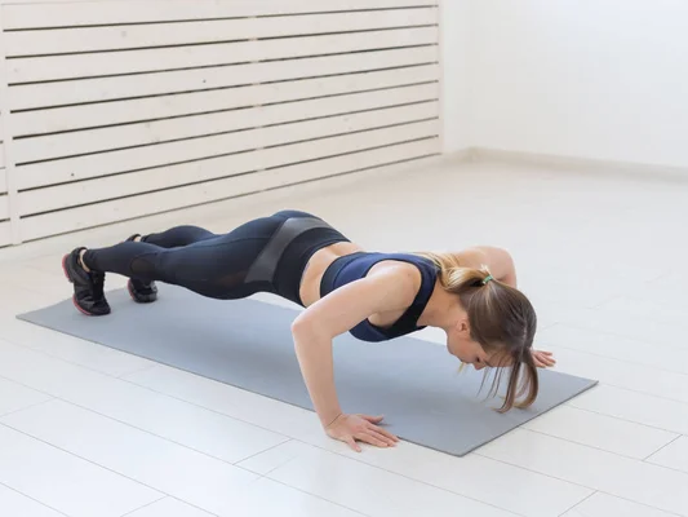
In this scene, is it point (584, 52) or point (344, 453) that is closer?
point (344, 453)

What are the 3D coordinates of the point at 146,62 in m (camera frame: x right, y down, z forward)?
(-0.93, -0.93, 4.93)

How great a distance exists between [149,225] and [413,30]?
232 cm

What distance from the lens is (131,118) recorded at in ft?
16.1

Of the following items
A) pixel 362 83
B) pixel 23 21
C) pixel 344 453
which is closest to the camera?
pixel 344 453

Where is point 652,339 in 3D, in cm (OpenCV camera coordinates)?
(99, 26, 335)

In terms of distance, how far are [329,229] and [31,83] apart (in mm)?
2036

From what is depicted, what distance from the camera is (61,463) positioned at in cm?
255

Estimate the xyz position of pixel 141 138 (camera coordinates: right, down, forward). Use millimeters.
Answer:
(-966, -569, 4963)

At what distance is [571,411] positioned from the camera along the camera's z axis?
110 inches

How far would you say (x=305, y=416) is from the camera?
2801 mm

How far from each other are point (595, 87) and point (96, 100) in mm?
3136

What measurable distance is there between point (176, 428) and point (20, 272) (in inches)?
74.9

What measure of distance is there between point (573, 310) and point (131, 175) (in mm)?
2312

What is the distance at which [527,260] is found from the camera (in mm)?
4342

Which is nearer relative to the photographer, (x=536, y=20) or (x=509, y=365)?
(x=509, y=365)

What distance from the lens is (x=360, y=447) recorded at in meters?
2.59

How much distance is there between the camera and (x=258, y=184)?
18.3ft

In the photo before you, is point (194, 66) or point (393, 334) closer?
point (393, 334)

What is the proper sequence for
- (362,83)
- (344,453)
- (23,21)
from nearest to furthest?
(344,453) → (23,21) → (362,83)

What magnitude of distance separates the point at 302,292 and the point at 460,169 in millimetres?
3801

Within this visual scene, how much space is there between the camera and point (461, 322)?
2.59 m

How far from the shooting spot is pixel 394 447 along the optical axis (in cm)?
259
